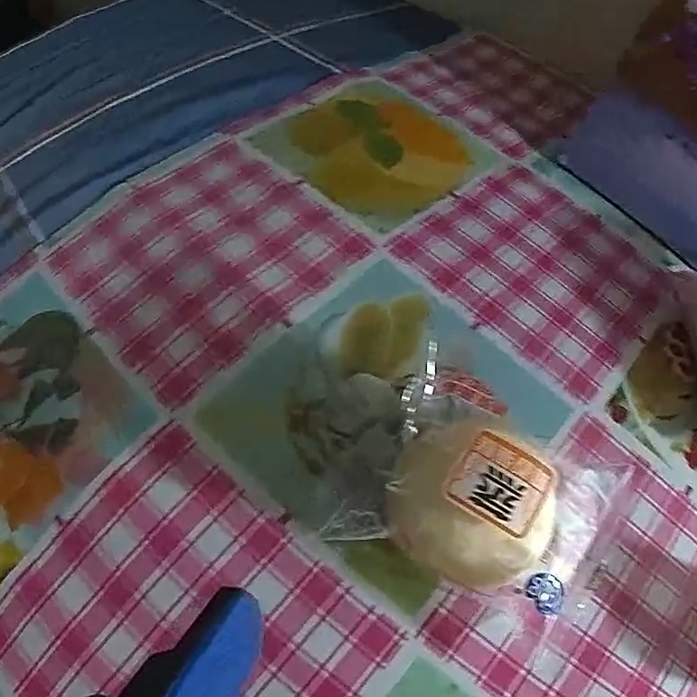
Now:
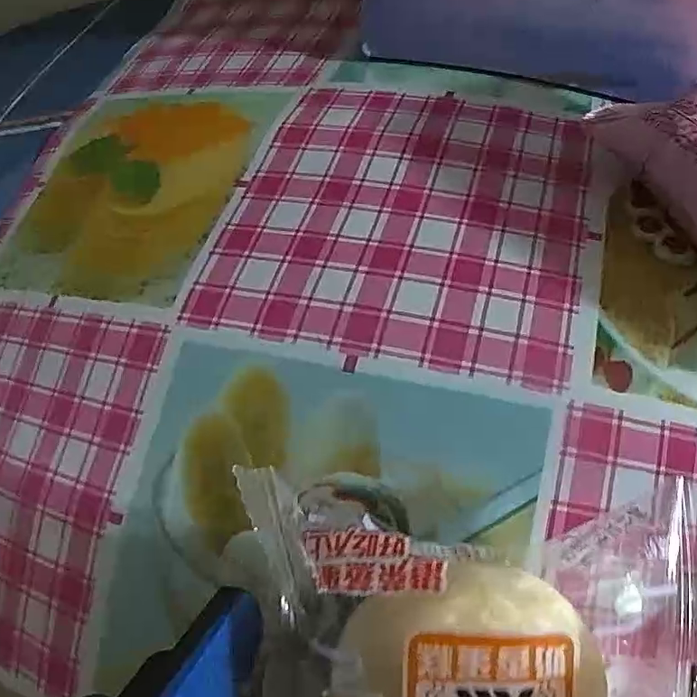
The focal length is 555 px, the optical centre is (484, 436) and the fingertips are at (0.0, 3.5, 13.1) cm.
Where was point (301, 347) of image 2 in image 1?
[452, 302]
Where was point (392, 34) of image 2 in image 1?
[585, 161]
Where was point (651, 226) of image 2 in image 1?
[677, 351]
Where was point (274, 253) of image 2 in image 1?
[458, 245]
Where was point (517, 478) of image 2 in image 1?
[537, 433]
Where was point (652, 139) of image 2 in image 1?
out of view
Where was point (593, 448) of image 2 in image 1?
[587, 441]
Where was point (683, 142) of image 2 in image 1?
out of view
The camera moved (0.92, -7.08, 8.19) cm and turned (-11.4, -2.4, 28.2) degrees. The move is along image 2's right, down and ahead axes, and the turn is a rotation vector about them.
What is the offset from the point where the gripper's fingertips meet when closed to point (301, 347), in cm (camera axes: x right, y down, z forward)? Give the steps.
Same point in image 1: (452, 302)
Lens distortion: small
With the camera's turn undone = (452, 302) rotated by (11.4, 2.4, -28.2) degrees = (382, 211)
Parallax in y = 211 - 347 = -136 px
Pixels from centre = 211 - 436 = -225 px
Depth = (focal length × move down - pixels from centre × move ahead) / parallax = (555 × (-7.08) - (-225) × 8.19) / (-136) = (-3929.4 - (-1842.75)) / (-136) = -2086.65 / (-136) = 15.3 cm
Right of the camera ≈ -5.3 cm
Down from the camera ≈ -2.6 cm
Offset = (right, down, depth) - fingertips = (-5.3, -2.6, 15.3) - (0.0, 3.5, 13.1) = (-5.3, -6.1, 2.2) cm
Would the fingertips close on that exact spot? no
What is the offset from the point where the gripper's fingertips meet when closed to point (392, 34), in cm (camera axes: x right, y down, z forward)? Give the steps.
Same point in image 1: (585, 161)
Lens distortion: too large to triangulate
Estimated depth ≈ 19.1 cm
Right of the camera ≈ -4.0 cm
Down from the camera ≈ -17.3 cm
Offset = (right, down, depth) - fingertips = (-4.0, -17.3, 19.1) - (0.0, 3.5, 13.1) = (-4.0, -20.8, 6.0) cm
Would the fingertips close on that exact spot? no
